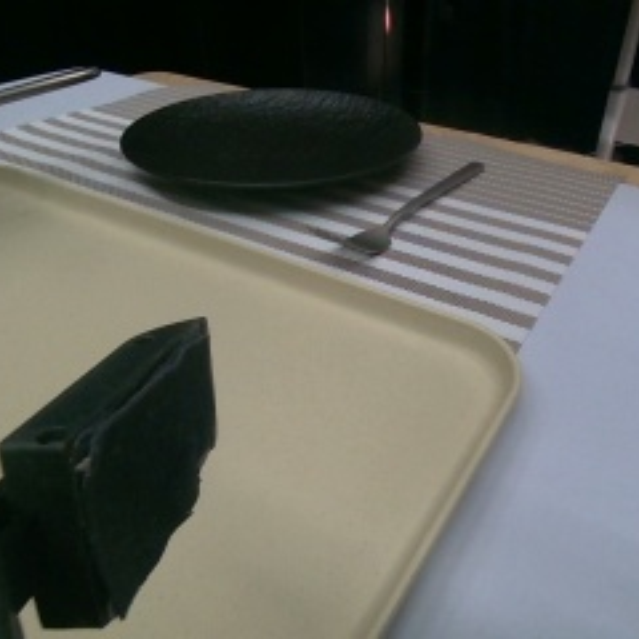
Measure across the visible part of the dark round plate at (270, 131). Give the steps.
Actual size ≈ 20.4 cm
Edges: (121, 139), (419, 139)
Size in pixels = 419 - 121 = 298 px
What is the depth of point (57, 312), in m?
0.261
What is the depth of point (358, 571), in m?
0.166
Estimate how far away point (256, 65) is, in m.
1.520
